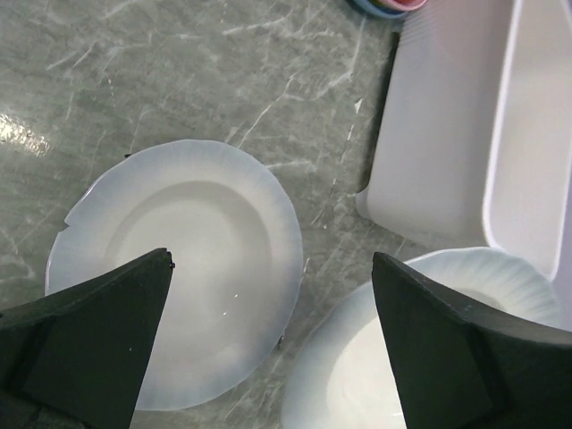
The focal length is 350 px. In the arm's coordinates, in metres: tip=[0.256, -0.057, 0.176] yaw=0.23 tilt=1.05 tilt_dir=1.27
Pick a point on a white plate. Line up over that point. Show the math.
White plate: at (201, 200)
Where the gripper would land: (140, 233)
Gap right in the picture ≈ 0.053 m
Gap up in the picture ≈ 0.027 m
Picture right, in the arm's axes = (cos(yaw), sin(yaw)) = (cos(0.23), sin(0.23)) = (0.974, 0.228)
Picture up, in the arm's axes = (-sin(yaw), cos(yaw)) = (-0.228, 0.974)
Move = gap right × picture right + gap up × picture up = 0.053 × (0.974, 0.228) + 0.027 × (-0.228, 0.974) = (0.045, 0.038) m
Target = tip + move = (0.256, -0.057) + (0.045, 0.038) = (0.301, -0.019) m
Distance to move = √(0.045² + 0.038²) = 0.059 m
Lined up before the move (within 0.02 m)? 0.059 ≥ 0.02, so no
